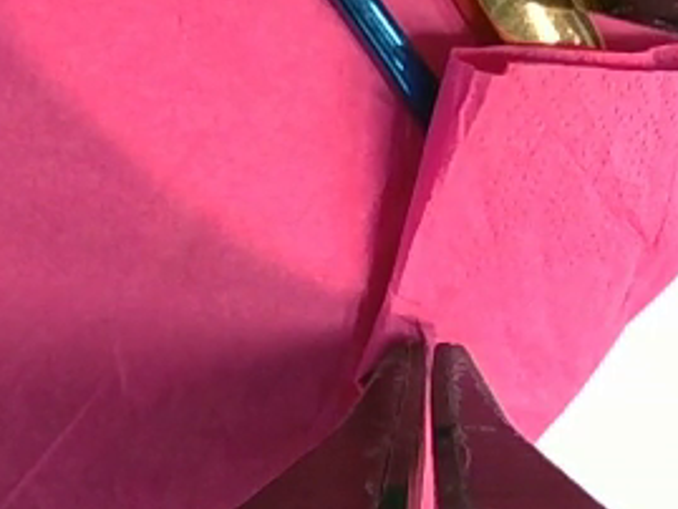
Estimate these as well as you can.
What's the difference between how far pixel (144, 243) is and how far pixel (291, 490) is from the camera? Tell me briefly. Depth difference is 0.9in.
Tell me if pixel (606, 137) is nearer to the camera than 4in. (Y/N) N
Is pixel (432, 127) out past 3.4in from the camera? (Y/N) Y
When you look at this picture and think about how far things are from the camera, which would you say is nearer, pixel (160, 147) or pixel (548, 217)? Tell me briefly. The closer one is pixel (160, 147).
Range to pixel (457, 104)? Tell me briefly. I'd estimate 5.0in.
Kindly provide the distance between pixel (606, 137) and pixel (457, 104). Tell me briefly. It comes to 1.2in.
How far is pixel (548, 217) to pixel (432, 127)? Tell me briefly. approx 1.1in
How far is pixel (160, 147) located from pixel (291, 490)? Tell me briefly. It's about 1.7in.
